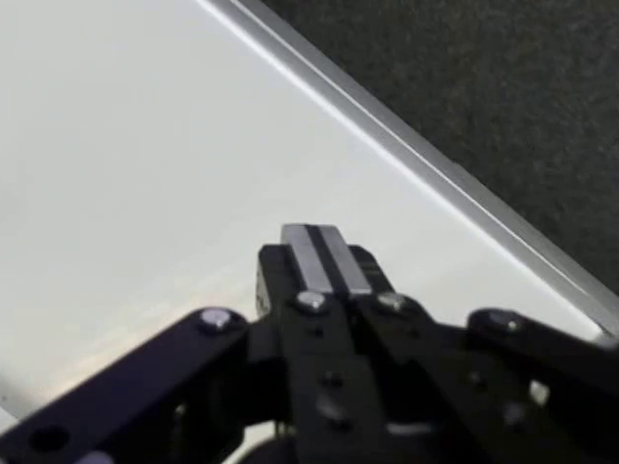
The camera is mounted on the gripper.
[INFO] range to the spot at pixel (31, 374): 45 cm
[INFO] the spot at pixel (283, 153) camera range: 40 cm
[INFO] point-to-point distance the spot at pixel (529, 19)–the spot at pixel (283, 153): 105 cm
